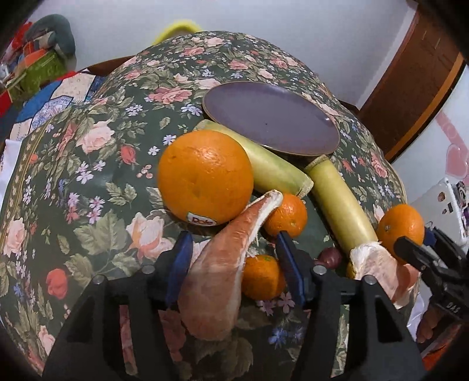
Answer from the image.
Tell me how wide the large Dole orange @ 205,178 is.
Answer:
approximately 61 millimetres
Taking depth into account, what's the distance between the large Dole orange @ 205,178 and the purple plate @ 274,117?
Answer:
approximately 182 millimetres
